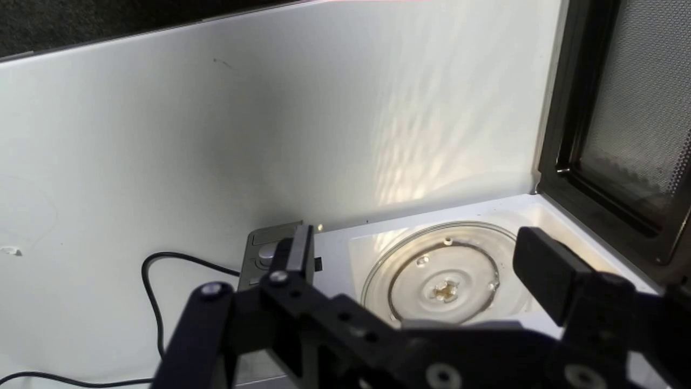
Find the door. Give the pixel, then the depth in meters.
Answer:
(625,123), 0.399 meters

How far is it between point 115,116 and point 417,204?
416 millimetres

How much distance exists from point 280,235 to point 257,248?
0.116ft

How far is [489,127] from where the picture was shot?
0.504 metres

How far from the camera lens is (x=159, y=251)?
1.779 ft

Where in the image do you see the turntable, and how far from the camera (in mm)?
[453, 276], 565 mm

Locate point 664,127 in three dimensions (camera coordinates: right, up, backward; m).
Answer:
(0.309, 0.064, -0.353)

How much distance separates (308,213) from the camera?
1.766ft

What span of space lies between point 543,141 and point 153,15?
1.247 metres

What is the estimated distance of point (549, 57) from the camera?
466mm

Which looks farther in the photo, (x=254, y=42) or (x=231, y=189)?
(x=231, y=189)

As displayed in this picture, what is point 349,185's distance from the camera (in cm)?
52.4

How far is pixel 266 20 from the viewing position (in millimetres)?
414

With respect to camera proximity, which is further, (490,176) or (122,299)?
(122,299)

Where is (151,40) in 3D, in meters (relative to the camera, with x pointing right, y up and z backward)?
(-0.210, 0.171, -0.413)

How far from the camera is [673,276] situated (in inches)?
13.51

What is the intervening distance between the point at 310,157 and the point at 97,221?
0.307 metres

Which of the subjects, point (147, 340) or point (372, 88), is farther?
point (147, 340)

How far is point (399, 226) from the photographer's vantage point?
0.528 m
